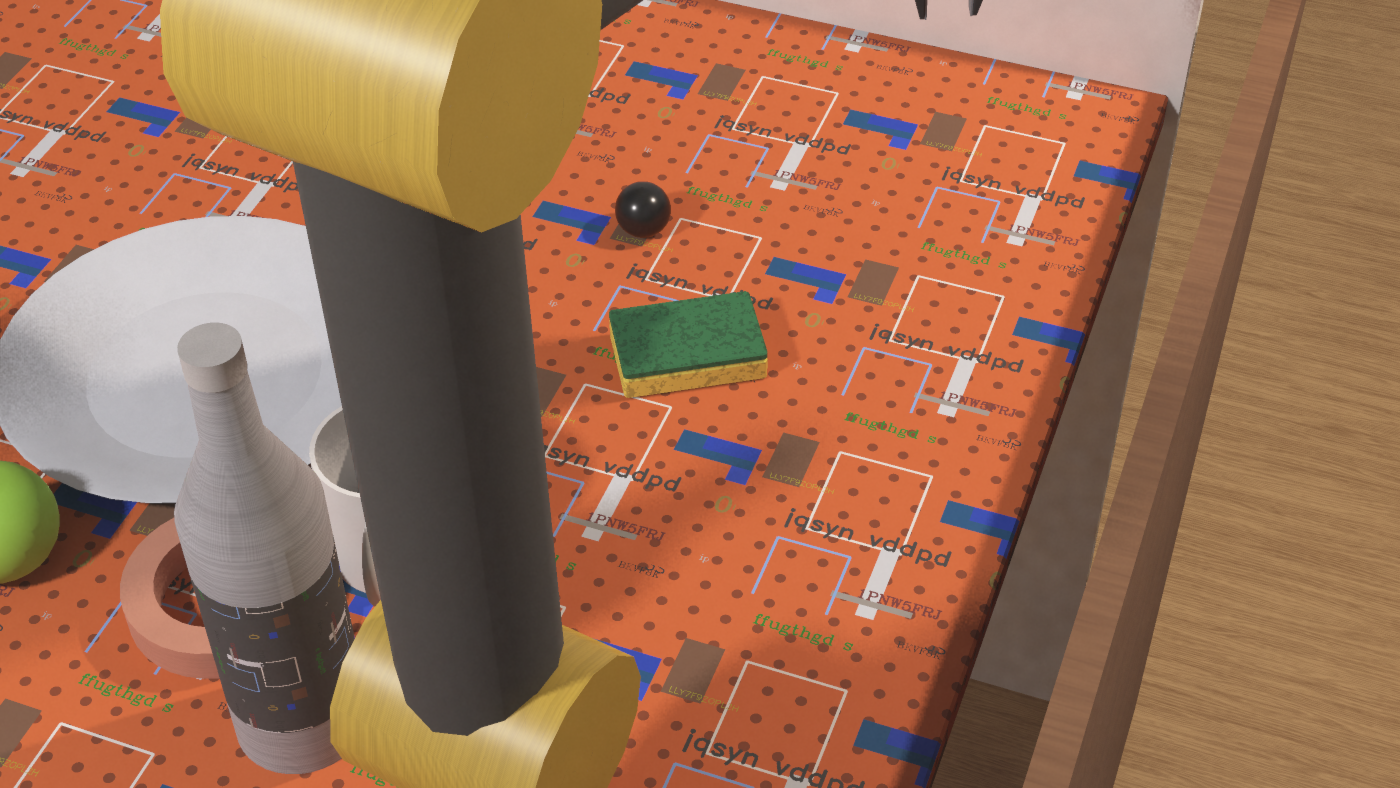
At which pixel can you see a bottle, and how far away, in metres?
[260, 564], 1.038 metres

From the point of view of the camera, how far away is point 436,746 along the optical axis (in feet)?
3.104

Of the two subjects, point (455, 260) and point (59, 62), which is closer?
point (455, 260)

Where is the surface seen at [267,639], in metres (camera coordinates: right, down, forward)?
(-0.224, 0.127, 1.080)

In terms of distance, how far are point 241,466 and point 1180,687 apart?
1385mm

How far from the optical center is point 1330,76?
288.3 centimetres

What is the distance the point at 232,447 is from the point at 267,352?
0.399 meters

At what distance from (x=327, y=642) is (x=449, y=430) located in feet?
1.147

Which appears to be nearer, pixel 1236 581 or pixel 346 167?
pixel 346 167

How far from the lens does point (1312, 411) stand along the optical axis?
243.8 cm

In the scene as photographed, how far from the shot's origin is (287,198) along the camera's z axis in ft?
4.967

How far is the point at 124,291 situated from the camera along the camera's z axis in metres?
1.431

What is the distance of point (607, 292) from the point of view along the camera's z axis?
144.1 cm

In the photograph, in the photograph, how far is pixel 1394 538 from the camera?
2303mm

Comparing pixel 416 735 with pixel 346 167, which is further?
pixel 416 735

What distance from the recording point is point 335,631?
111.0cm

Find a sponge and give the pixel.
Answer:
[687, 344]

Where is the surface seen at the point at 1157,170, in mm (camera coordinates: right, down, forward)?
(361, -176, 1641)

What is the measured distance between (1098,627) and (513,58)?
1.618 feet
